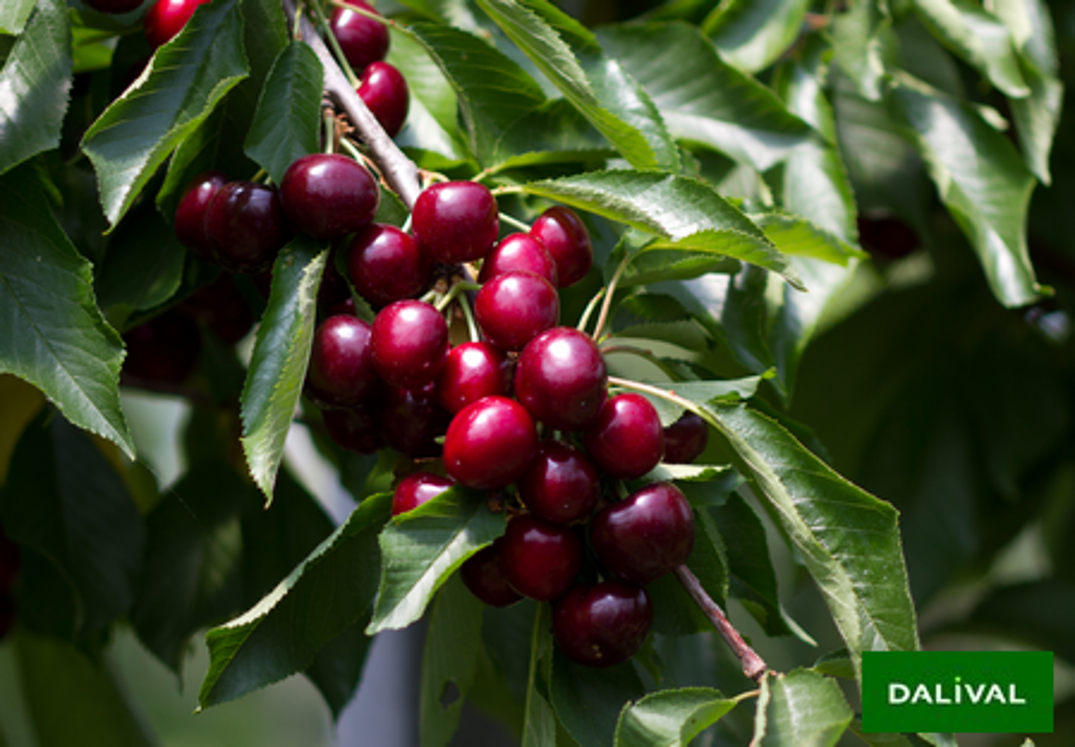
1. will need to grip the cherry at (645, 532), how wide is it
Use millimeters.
~26mm.
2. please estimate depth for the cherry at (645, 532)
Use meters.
~0.349m.
